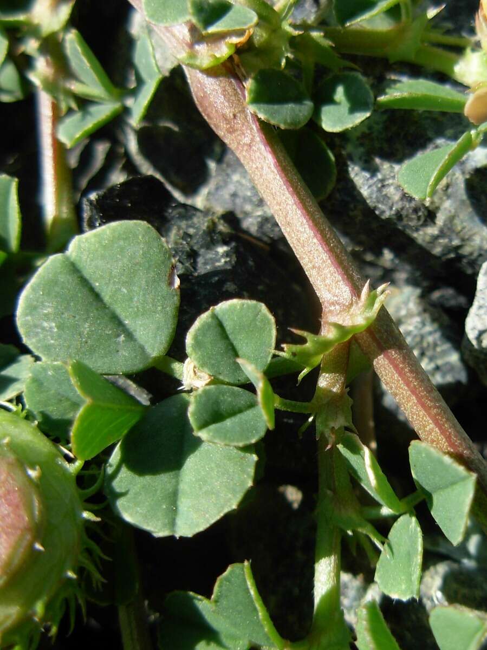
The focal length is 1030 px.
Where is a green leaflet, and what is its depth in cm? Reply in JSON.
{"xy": [104, 300], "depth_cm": 5.4}
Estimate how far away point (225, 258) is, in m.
0.062
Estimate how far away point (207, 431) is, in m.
0.049
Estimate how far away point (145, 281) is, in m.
0.053
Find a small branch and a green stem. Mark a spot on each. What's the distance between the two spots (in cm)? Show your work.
Small branch: at (54, 176), depth ≈ 6.8 cm
Green stem: at (293, 405), depth ≈ 5.2 cm
Gap across the image ≈ 2.0 cm
Depth gap = 6.8 - 5.2 = 1.6 cm
Distance = √(gap across the image² + depth gap²) = √(2.0² + 1.6²) = 2.6 cm
